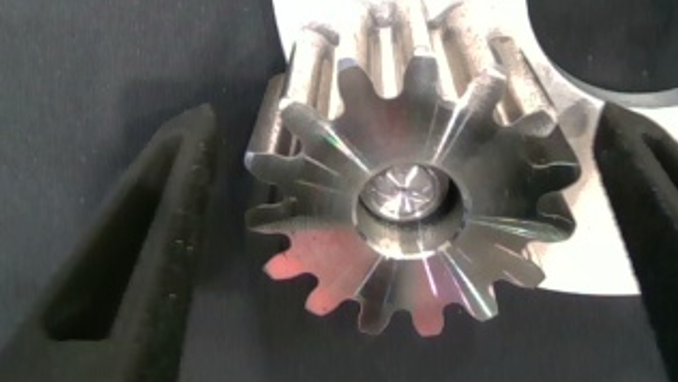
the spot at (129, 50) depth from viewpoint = 13.5cm.
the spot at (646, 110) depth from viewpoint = 13.0cm.
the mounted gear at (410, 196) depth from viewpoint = 11.1cm.
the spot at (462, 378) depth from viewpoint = 17.5cm.
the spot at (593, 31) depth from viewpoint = 12.7cm.
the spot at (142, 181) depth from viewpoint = 10.4cm.
